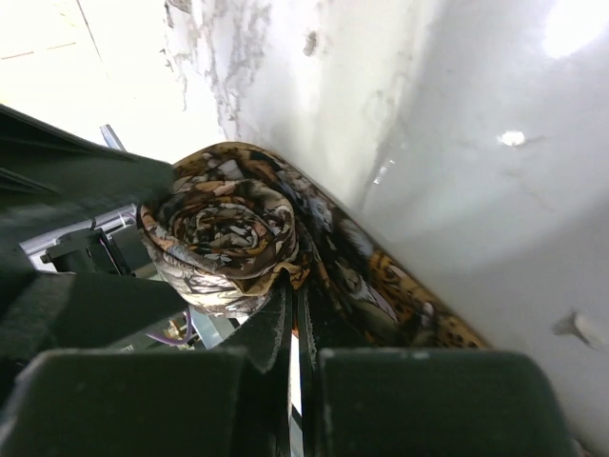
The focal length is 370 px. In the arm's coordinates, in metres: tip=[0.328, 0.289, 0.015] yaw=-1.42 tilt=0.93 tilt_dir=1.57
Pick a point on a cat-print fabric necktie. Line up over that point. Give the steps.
Cat-print fabric necktie: pixel (242, 219)
Spot straight below the gripper: (297, 281)
Offset right in the image: about -0.012 m
Offset up in the image: about 0.033 m
Image right, in the arm's axes = (cos(yaw), sin(yaw)) = (cos(-1.42), sin(-1.42)) = (0.150, -0.989)
Image up, in the arm's axes = (-sin(yaw), cos(yaw)) = (0.989, 0.150)
Move = offset right * image right + offset up * image up = -0.012 * (0.150, -0.989) + 0.033 * (0.989, 0.150) = (0.031, 0.017) m
New position = tip + move = (0.328, 0.289) + (0.031, 0.017) = (0.359, 0.306) m
Distance to move = sqrt(0.031^2 + 0.017^2) = 0.035 m
Lined up before the move (within 0.02 m)? 0.035 >= 0.02, so no
